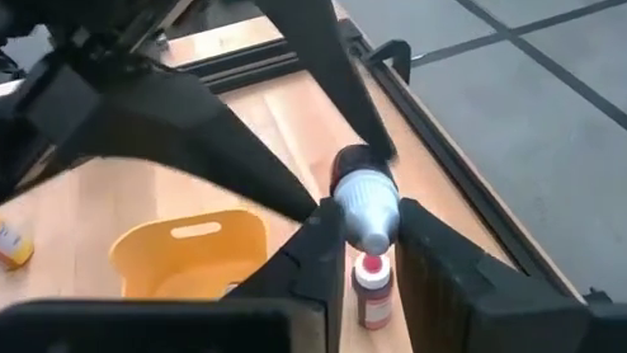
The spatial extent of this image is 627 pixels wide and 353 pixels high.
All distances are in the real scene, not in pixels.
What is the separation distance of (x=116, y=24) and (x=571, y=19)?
2.565 meters

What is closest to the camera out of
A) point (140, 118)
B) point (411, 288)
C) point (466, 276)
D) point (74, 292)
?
point (466, 276)

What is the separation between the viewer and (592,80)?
177.8 centimetres

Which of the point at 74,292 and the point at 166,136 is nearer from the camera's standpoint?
the point at 166,136

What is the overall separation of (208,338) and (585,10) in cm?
273.1

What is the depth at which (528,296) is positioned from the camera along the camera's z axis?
60 millimetres

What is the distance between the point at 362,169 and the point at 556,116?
6.069 ft

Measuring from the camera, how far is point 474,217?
1.475 ft

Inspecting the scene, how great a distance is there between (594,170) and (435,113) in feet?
2.062

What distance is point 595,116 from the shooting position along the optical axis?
1633 millimetres

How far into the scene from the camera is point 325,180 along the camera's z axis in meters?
0.506

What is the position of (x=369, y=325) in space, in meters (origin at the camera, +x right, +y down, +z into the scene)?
(0.051, 0.134, 0.377)

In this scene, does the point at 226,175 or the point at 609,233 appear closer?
the point at 226,175

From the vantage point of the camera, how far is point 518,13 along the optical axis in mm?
2201

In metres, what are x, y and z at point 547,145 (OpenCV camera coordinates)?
(0.911, -0.121, 1.566)

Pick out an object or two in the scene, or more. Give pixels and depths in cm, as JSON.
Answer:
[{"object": "grey-capped food coloring bottle", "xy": [366, 206], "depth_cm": 10.4}, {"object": "red-topped bottle", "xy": [369, 293], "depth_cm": 32.9}]

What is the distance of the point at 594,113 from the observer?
1644 mm

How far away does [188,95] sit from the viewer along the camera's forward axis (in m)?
0.141
